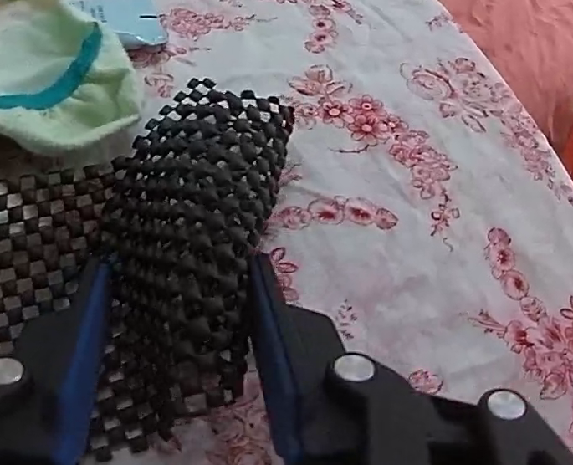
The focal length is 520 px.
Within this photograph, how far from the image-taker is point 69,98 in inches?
5.24

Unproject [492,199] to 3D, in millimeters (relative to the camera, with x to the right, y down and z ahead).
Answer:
(66, -8, 156)

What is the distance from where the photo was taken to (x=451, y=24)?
0.664ft

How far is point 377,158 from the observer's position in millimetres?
160

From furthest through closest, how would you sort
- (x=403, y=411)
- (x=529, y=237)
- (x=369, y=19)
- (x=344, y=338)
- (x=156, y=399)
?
(x=369, y=19) → (x=529, y=237) → (x=344, y=338) → (x=156, y=399) → (x=403, y=411)

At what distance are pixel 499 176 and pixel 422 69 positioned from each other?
52 mm

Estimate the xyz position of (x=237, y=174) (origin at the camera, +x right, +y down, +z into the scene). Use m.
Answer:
(-0.012, -0.014, 0.126)

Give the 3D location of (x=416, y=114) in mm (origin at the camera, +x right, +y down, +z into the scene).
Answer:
(46, -39, 171)

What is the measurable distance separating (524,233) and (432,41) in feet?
0.295

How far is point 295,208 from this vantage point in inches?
5.81

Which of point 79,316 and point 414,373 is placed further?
point 414,373

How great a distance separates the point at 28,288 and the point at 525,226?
0.145m

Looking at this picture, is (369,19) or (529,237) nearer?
(529,237)

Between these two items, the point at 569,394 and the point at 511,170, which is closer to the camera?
the point at 569,394

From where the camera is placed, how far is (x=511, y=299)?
0.139 meters

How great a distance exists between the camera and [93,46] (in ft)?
0.466

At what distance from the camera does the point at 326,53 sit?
7.21 inches

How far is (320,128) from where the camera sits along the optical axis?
0.164 meters

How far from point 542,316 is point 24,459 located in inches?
5.28

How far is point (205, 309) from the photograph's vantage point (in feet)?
0.361

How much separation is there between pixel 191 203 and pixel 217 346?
0.034 metres

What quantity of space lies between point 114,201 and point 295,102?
0.074 meters

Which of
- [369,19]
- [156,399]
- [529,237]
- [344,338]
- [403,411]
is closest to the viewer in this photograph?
[403,411]
